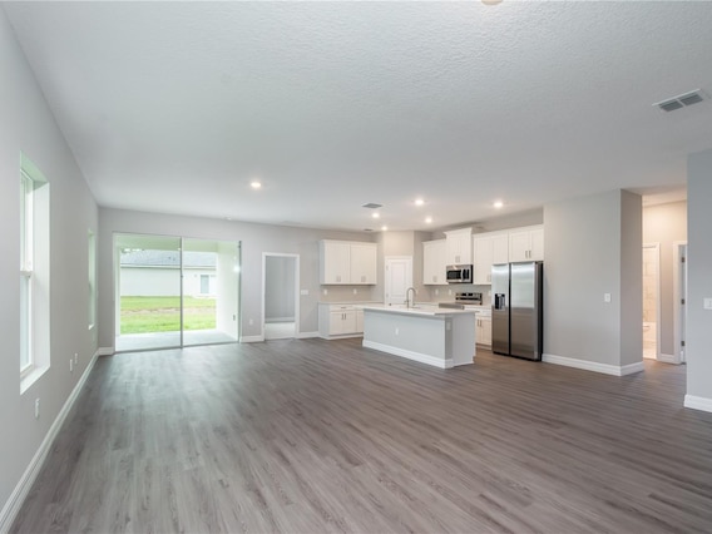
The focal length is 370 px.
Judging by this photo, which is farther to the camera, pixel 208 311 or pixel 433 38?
pixel 208 311

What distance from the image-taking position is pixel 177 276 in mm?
7755

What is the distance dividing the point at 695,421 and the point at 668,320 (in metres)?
3.63

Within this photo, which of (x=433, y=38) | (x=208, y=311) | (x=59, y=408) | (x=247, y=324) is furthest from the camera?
(x=208, y=311)

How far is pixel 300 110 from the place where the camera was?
3.04 meters

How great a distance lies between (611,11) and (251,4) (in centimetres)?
186

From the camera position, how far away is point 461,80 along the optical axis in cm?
255

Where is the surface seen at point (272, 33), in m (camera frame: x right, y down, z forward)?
(-0.47, -1.32, 2.11)

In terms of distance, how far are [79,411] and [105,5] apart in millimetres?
3798

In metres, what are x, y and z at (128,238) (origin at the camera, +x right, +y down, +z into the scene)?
(-4.80, -0.59, 7.93)

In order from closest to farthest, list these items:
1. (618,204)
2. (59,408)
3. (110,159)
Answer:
(59,408) → (110,159) → (618,204)

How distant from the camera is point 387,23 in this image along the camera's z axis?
2.01 meters

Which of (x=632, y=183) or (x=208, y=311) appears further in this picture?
(x=208, y=311)

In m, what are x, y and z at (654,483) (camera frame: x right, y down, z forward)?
(2.00, 1.44, 2.46)

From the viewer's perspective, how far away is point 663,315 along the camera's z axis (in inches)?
255

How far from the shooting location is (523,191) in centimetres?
550

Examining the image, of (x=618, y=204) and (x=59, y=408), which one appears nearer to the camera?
(x=59, y=408)

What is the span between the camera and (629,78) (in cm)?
251

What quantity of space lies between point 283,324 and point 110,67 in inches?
387

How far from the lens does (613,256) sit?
5.46m

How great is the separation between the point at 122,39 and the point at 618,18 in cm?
275

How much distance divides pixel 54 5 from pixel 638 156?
505cm

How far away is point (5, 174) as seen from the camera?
6.77 ft
